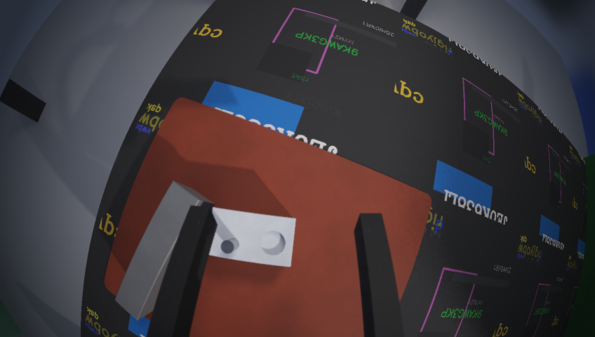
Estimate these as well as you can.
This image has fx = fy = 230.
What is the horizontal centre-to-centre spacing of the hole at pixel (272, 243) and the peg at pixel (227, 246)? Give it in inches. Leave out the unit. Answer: 1.2
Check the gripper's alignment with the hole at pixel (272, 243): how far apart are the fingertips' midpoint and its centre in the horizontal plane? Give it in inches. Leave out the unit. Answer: 0.8
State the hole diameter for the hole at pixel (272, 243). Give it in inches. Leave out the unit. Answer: 0.8
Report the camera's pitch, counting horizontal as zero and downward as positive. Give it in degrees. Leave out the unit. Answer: 77
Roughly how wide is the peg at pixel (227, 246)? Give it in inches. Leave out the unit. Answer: 0.4
